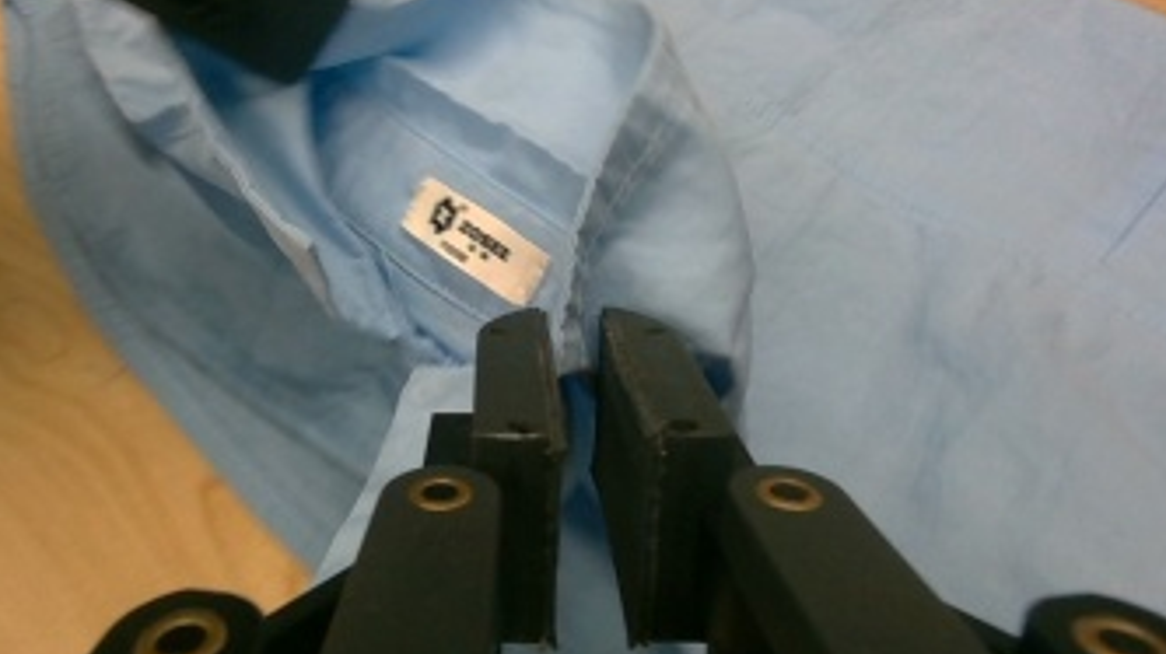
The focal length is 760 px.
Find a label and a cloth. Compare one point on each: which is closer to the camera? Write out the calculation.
Label: at (460, 229), depth ≈ 14.6 cm
Cloth: at (936, 152), depth ≈ 19.3 cm
Compare the depths: 14.6 < 19.3
Closer to the camera: label
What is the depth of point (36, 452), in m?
0.167
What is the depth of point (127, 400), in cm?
17.2
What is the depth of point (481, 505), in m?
0.068
